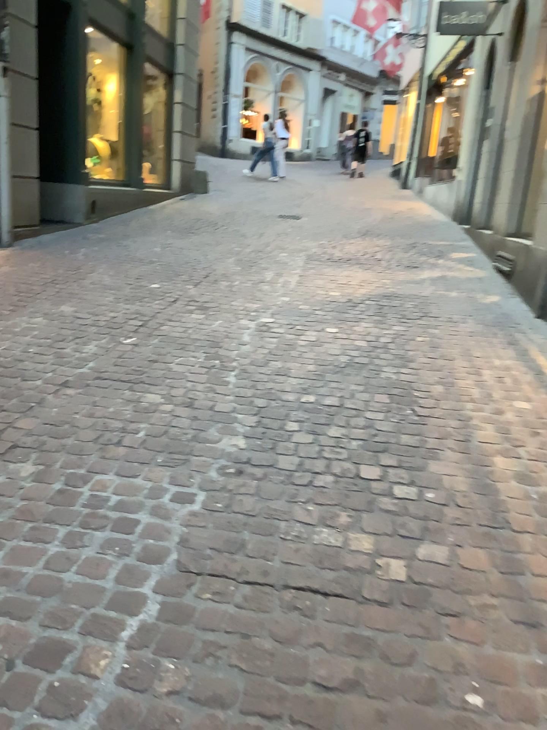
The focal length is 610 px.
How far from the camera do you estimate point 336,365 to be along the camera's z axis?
3.41 metres

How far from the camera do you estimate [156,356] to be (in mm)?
3373

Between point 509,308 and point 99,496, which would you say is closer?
point 99,496

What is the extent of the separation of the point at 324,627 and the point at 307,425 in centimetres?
119

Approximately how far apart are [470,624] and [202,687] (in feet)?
2.34

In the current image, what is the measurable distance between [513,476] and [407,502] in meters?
0.49

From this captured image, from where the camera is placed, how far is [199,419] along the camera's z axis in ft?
8.75

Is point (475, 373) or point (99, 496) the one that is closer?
point (99, 496)

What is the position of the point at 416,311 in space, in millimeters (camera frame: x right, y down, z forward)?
(1079, -347, 4559)

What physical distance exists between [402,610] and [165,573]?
656 mm

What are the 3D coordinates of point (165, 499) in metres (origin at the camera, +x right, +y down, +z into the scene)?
(-0.36, 0.48, 2.06)

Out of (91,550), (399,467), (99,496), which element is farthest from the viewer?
(399,467)

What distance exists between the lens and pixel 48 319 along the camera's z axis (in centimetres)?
391

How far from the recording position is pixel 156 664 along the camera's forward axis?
1411 mm

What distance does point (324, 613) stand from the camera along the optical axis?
62.8 inches

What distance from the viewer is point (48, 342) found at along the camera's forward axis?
138 inches

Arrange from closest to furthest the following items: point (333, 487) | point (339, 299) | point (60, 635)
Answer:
point (60, 635) < point (333, 487) < point (339, 299)

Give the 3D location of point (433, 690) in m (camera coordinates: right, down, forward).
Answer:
(0.37, 0.76, 1.38)

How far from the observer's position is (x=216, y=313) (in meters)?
4.24

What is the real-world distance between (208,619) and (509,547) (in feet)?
3.21

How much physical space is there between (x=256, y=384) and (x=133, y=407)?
650mm

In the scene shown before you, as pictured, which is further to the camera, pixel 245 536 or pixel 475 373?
pixel 475 373

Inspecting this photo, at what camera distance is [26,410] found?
8.64ft
